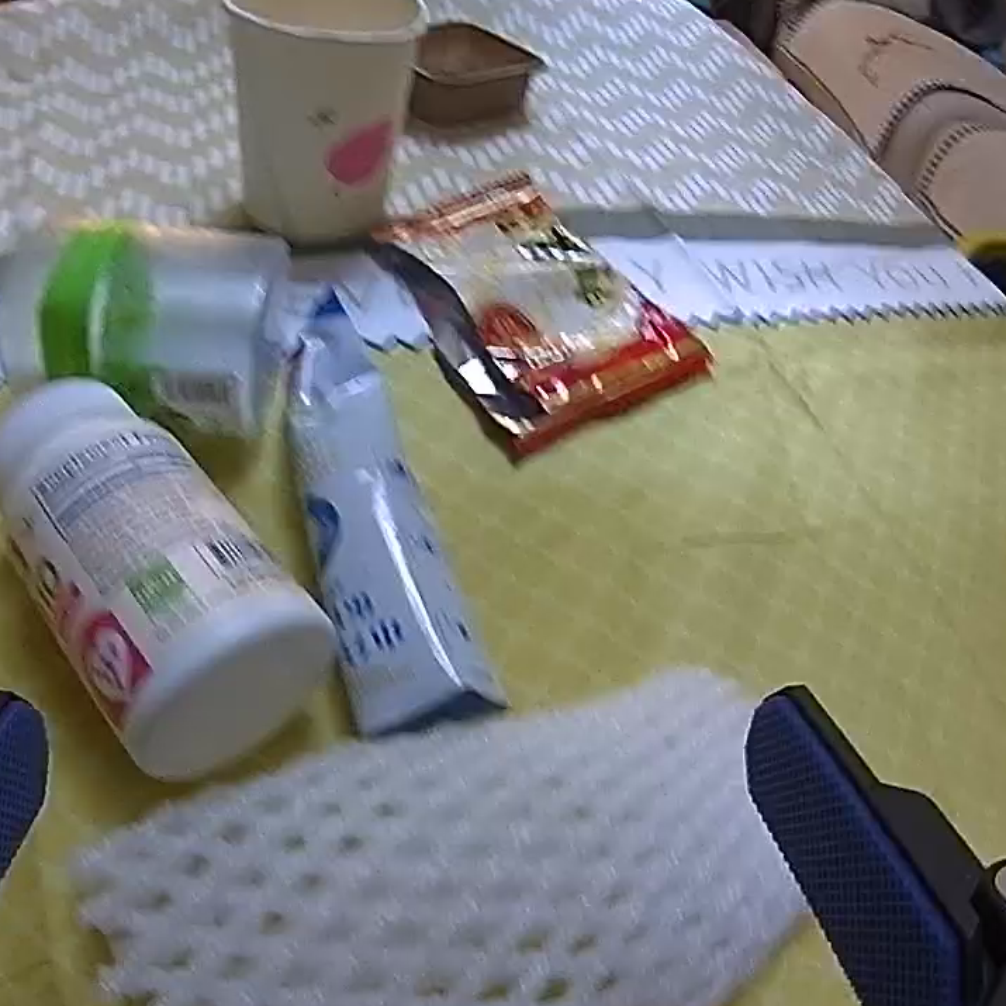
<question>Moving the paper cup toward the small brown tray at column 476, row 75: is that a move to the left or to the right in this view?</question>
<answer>Right</answer>
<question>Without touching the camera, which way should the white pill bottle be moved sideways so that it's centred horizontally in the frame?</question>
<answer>Right</answer>
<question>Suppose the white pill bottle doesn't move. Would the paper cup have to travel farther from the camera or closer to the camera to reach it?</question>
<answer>Closer</answer>
